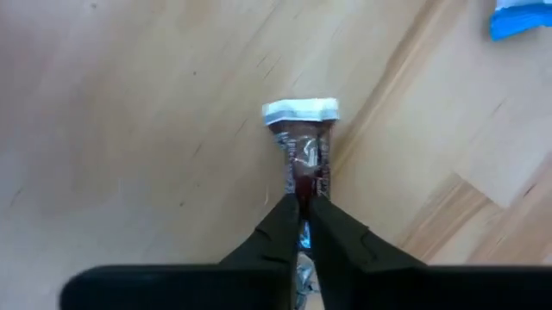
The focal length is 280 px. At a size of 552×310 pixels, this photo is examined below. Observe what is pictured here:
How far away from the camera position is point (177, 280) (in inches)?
1.39

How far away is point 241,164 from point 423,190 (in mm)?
93

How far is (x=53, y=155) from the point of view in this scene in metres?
0.116

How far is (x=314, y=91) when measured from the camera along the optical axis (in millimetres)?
125

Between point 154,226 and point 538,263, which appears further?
point 538,263

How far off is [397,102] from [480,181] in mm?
65

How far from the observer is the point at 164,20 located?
11.2cm

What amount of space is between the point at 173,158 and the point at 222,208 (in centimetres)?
3.1

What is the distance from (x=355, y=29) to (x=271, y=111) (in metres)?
0.052

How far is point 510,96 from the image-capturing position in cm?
13.7

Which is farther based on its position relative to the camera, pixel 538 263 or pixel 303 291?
pixel 538 263

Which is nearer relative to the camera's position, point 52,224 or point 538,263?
point 52,224

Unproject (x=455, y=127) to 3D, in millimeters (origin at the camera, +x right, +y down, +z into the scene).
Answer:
(87, -15, 137)

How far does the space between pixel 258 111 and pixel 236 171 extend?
0.095 feet

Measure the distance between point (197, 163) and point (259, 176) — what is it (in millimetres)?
29

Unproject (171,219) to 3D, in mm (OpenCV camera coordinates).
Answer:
(-49, 28, 128)

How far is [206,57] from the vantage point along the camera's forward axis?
0.116 meters

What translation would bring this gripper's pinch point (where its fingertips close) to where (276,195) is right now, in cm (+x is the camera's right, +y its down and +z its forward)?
(-1.1, -0.1, 2.3)

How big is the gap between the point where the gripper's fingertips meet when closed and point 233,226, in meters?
0.041

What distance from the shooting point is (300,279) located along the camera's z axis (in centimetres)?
12.0

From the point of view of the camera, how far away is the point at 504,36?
0.124m

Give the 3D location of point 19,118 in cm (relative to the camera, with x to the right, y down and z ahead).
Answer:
(-10.5, -1.6, 11.2)

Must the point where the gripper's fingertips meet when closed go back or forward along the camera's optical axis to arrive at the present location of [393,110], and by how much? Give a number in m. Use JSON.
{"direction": "forward", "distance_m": 0.021}

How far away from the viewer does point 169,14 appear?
0.112m

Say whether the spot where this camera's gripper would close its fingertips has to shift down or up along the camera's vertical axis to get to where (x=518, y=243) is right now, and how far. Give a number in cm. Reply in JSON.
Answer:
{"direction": "down", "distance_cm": 2.9}
